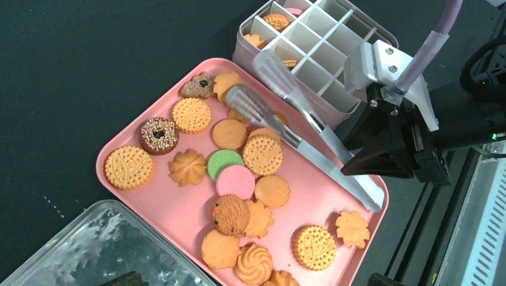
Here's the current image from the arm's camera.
Does the right half of the photo contain less or more of the white gridded tin at (334, 59) than the left half?
more
If the camera turned toward the white gridded tin at (334, 59) and badly overshot, from which edge of the view would the white gridded tin at (334, 59) leave, left or right?
left
